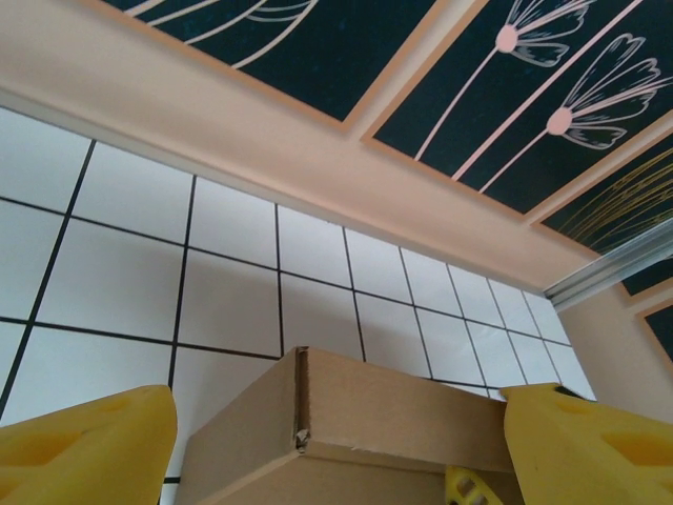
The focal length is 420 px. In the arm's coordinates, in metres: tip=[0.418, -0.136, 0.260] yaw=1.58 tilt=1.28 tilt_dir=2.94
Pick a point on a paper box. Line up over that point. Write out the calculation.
Paper box: at (358, 405)
Going straight down, the gripper lands: below the picture
Offset right in the picture ~ 0.070 m
Offset up in the picture ~ 0.046 m
Picture right, in the arm's axes = (cos(yaw), sin(yaw)) = (cos(1.58), sin(1.58)) = (-0.009, 1.000)
Picture up, in the arm's axes = (-sin(yaw), cos(yaw)) = (-1.000, -0.009)
Move = offset right * picture right + offset up * picture up = 0.070 * (-0.009, 1.000) + 0.046 * (-1.000, -0.009) = (-0.047, 0.070) m
New position = tip + move = (0.418, -0.136) + (-0.047, 0.070) = (0.371, -0.066) m
Distance to move = sqrt((-0.047)**2 + 0.070**2) = 0.084 m
Lined up before the move (within 0.02 m)? 0.084 >= 0.02, so no
